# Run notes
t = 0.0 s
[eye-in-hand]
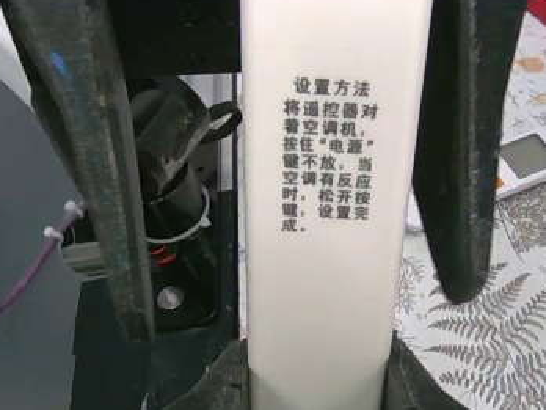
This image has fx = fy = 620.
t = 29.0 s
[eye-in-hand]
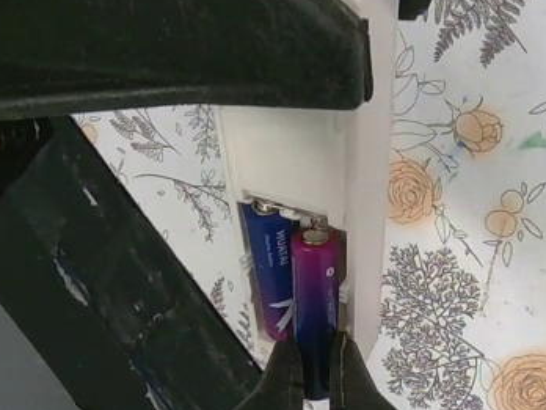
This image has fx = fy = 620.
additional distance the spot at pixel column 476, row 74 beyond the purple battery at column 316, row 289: 12 cm
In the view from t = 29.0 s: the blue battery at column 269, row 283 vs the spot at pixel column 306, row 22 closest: The spot at pixel column 306, row 22
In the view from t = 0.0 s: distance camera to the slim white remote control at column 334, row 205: 11 cm
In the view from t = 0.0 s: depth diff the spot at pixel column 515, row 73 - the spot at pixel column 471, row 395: 17 cm
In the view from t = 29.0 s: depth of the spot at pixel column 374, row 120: 11 cm
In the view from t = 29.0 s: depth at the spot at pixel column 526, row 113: 24 cm
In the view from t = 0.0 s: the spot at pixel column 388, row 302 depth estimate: 11 cm
